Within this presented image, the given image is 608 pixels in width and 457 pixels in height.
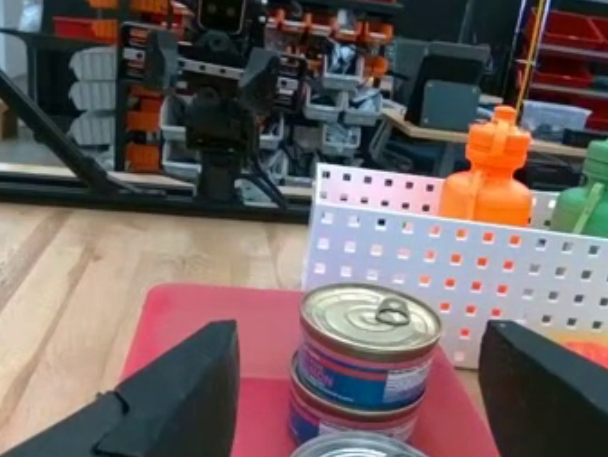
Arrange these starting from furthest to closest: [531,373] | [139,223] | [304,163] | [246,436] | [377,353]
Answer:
1. [304,163]
2. [139,223]
3. [246,436]
4. [377,353]
5. [531,373]

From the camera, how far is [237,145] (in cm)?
73.0

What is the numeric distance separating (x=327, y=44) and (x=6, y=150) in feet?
8.26

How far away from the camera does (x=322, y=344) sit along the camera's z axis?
321 mm

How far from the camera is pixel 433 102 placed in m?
2.36

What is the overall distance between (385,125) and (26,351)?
232.0cm

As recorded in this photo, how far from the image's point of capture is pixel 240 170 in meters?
0.75

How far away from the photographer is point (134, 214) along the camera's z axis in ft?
2.41

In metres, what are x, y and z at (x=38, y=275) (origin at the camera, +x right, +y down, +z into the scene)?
(-0.246, 0.044, 0.539)

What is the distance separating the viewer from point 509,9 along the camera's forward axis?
454.8cm

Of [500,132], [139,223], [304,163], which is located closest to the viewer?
[500,132]

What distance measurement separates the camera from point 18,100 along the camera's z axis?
2.219 feet

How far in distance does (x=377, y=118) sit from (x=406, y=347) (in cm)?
213.6

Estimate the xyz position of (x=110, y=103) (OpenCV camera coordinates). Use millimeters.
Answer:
(-888, -572, 2694)

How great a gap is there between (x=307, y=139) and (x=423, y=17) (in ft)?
8.53

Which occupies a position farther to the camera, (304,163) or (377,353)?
(304,163)

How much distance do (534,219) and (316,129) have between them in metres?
1.89

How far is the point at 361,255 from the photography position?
43.8cm

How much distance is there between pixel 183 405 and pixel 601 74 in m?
4.82

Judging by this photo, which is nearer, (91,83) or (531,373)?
(531,373)

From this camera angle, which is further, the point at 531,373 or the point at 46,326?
the point at 46,326

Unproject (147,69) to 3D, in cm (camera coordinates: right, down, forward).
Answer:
(-15.2, -15.4, 56.9)

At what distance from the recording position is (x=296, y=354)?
34.8 cm
